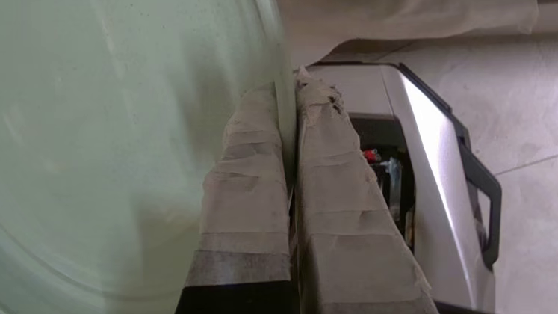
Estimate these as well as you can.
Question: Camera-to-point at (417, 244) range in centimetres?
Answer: 90.8

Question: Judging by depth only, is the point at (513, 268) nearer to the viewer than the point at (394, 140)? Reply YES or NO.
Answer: NO

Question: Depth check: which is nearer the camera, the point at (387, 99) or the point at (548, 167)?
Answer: point at (387, 99)

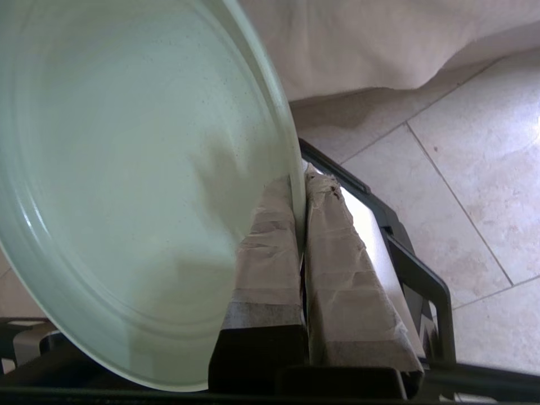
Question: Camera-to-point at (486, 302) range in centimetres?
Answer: 64.5

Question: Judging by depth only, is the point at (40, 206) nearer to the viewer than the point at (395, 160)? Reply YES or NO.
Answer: YES

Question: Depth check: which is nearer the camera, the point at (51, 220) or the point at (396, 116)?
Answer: point at (51, 220)

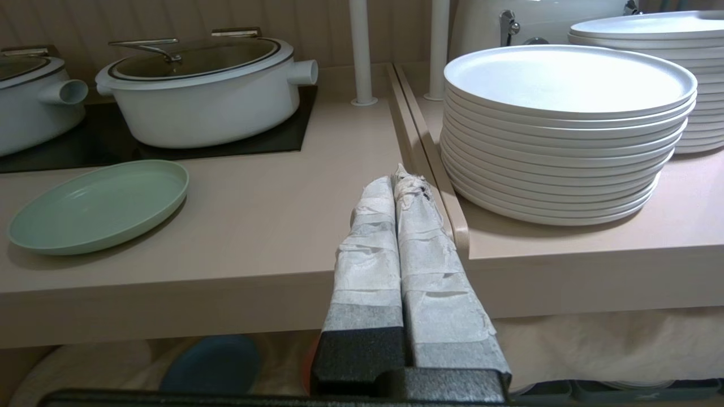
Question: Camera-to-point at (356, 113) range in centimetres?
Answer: 66.2

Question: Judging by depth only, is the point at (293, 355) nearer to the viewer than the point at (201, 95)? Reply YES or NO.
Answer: NO

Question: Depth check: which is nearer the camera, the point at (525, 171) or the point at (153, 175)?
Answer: point at (525, 171)

